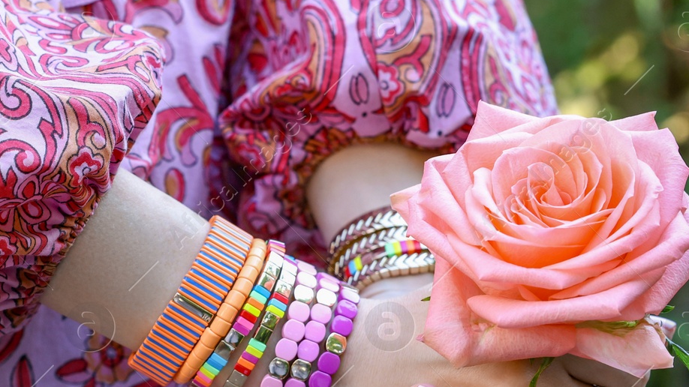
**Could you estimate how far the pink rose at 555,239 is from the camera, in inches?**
~12.8 inches.

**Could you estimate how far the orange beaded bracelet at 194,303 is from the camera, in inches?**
~14.5 inches.

